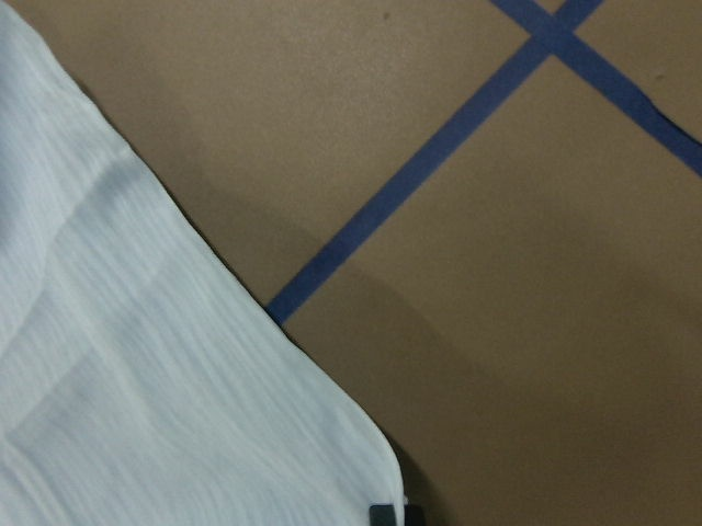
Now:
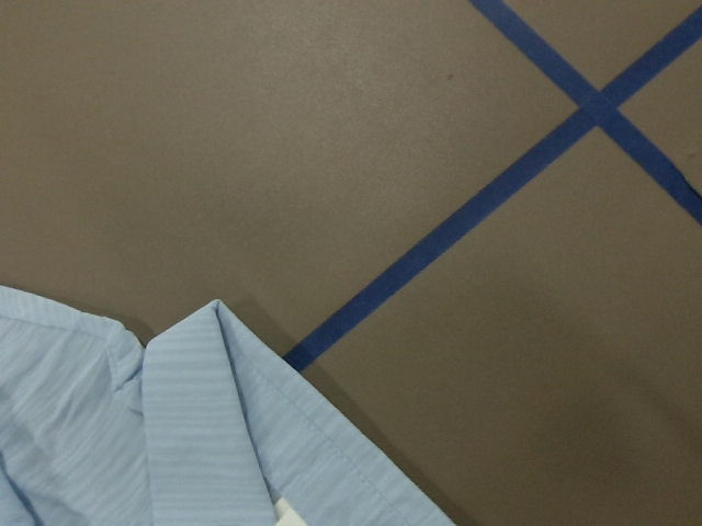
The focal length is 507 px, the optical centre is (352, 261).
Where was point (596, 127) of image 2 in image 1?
[551, 56]
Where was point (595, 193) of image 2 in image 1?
[554, 130]
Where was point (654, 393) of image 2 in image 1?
[633, 344]
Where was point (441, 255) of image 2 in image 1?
[392, 216]
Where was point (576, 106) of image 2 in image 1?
[527, 35]
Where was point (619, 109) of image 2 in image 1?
[575, 32]
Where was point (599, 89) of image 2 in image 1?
[551, 12]
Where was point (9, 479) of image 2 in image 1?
out of view
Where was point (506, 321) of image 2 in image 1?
[467, 281]
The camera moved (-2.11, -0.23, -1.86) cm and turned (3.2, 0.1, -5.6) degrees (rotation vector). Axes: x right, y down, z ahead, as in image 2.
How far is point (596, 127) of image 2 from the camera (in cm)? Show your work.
In image 1: (551, 56)
Lens distortion: small
With the camera's turn undone = (551, 56) rotated by (-3.2, -0.1, 5.6) degrees = (563, 108)
Disparity in x = 563 - 596 = -33 px
Pixels from centre = 563 - 352 = 211 px
Depth = (focal length × move right - pixels from centre × move ahead) / disparity = (507 × (-2.11) - 211 × (-1.86)) / (-33) = (-1069.77 - (-392.46)) / (-33) = -677.31 / (-33) = 20.5 cm
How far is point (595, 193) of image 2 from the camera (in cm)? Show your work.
In image 1: (554, 130)
Lens distortion: small
With the camera's turn undone = (554, 130) rotated by (-3.2, -0.1, 5.6) degrees = (561, 180)
Disparity in x = 561 - 595 = -34 px
Pixels from centre = 561 - 352 = 209 px
Depth = (focal length × move right - pixels from centre × move ahead) / disparity = (507 × (-2.11) - 209 × (-1.86)) / (-34) = (-1069.77 - (-388.74)) / (-34) = -681.03 / (-34) = 20.0 cm
